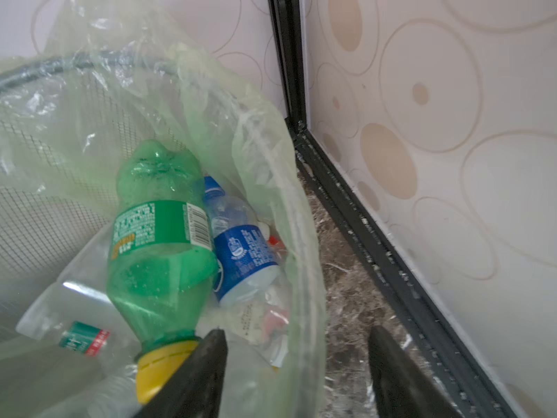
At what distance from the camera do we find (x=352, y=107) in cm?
30.1

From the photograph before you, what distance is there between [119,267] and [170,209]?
0.039 metres

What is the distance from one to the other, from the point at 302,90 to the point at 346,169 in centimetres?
15.2

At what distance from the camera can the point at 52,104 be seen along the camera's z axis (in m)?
0.162

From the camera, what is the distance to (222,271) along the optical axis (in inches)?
7.31

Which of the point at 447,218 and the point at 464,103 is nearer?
the point at 464,103

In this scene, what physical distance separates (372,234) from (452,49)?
29.4 cm

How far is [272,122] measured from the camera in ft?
0.361

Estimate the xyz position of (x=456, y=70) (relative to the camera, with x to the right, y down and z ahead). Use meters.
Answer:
(0.126, -0.092, 0.154)

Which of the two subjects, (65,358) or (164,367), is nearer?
(164,367)

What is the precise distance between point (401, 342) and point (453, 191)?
212 mm

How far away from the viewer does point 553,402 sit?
0.232 m

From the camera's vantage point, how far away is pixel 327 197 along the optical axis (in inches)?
16.11

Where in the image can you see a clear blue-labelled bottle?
(242,253)

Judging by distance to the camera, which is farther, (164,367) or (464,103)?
(464,103)

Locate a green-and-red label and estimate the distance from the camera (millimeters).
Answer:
(83, 339), 206 millimeters

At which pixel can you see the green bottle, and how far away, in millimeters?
[159,253], 138 millimeters

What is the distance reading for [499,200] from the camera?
0.172 metres

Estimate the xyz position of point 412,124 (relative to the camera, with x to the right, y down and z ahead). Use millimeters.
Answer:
(132, -78, 218)

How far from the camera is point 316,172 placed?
16.99 inches
